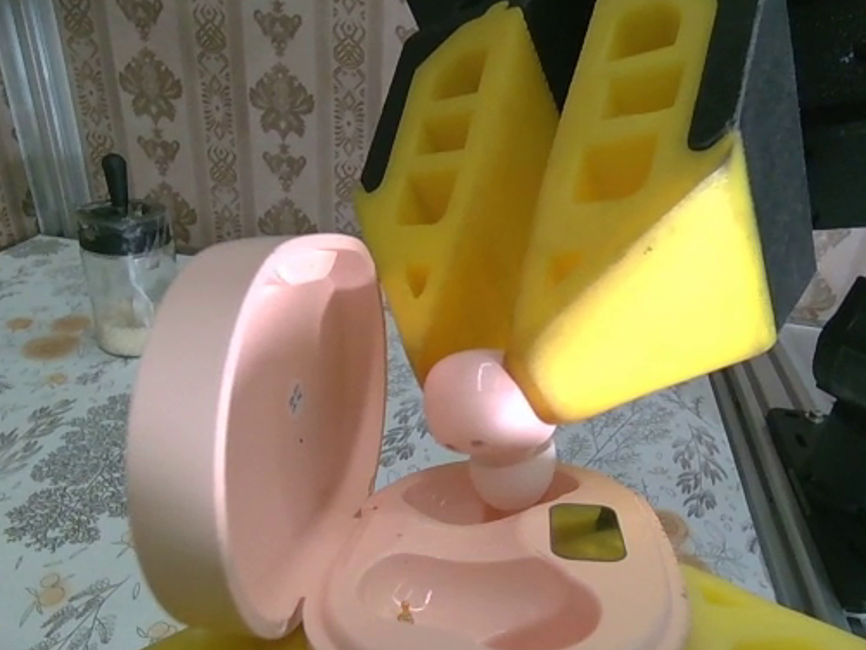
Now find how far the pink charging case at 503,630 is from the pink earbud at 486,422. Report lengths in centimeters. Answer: About 2.4 cm
